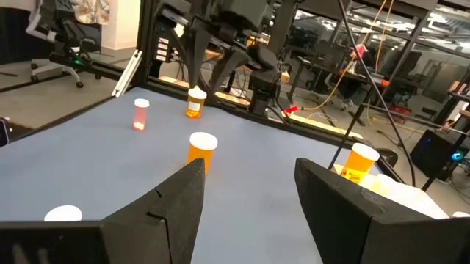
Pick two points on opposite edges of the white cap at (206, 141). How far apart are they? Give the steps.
Physical span ≈ 4.4 cm
Edges: (190, 138), (217, 144)
Span in pixels = √((217 - 190)² + (144 - 138)²) = 28 px
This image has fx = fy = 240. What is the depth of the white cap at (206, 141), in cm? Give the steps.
Depth = focal length × physical span / span in pixels = 240 × 4.4 / 28 = 37.7 cm
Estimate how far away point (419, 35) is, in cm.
377.5
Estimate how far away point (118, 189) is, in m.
0.331
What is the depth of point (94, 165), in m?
0.361
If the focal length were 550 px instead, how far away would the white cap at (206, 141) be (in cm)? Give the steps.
Depth = focal length × physical span / span in pixels = 550 × 4.4 / 28 = 86.4 cm
